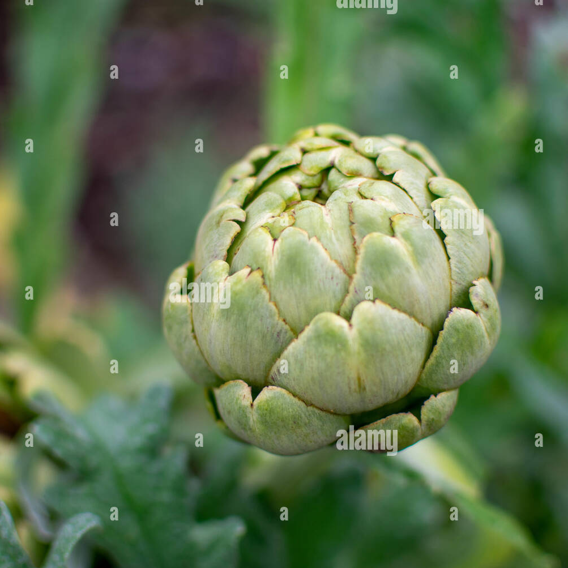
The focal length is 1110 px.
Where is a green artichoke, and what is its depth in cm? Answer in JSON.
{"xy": [336, 292], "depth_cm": 28.2}
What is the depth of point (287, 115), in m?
0.434
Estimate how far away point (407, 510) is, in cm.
40.7
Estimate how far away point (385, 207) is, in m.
0.291
